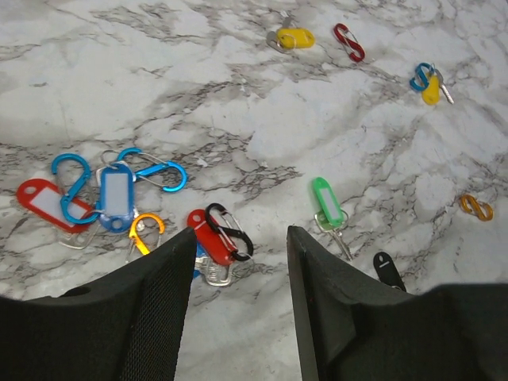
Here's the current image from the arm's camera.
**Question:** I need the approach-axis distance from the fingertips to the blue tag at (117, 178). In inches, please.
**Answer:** The blue tag at (117, 178) is 2.7 inches ahead.

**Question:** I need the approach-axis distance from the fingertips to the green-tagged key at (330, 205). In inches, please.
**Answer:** The green-tagged key at (330, 205) is 3.5 inches ahead.

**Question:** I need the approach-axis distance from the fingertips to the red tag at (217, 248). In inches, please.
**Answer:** The red tag at (217, 248) is 1.4 inches ahead.

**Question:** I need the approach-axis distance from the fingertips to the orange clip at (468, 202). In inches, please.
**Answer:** The orange clip at (468, 202) is 5.7 inches ahead.

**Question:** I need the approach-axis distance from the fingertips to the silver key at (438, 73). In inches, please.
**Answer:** The silver key at (438, 73) is 12.2 inches ahead.

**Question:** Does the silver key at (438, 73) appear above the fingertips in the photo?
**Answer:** Yes.

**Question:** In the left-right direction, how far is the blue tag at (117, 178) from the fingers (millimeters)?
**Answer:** I'd say 90 millimeters to the left.

